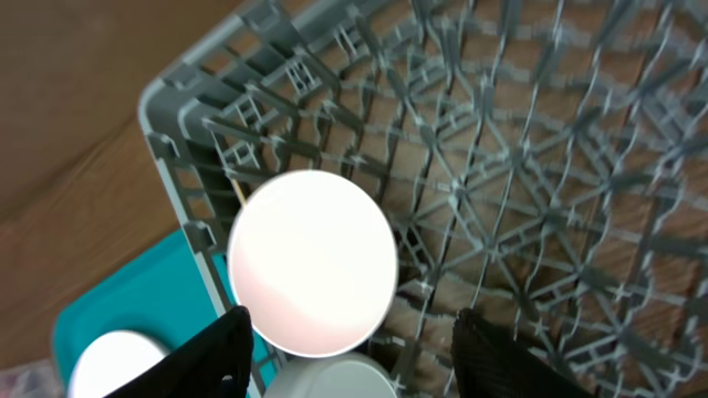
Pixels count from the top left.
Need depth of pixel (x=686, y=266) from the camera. 270 mm
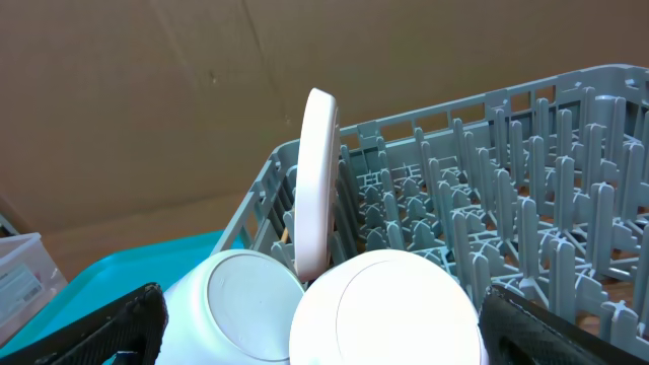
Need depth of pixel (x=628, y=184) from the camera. 319 mm
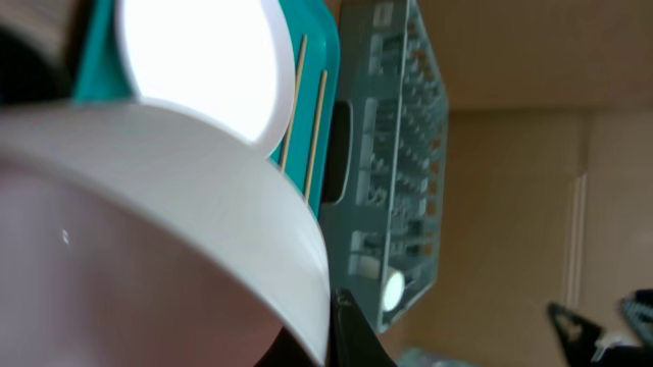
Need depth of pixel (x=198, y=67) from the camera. 265 mm
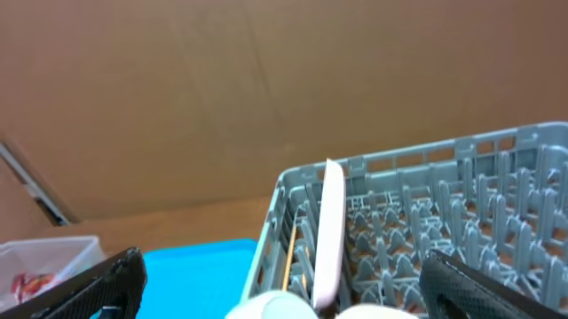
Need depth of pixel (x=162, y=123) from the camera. 672 mm
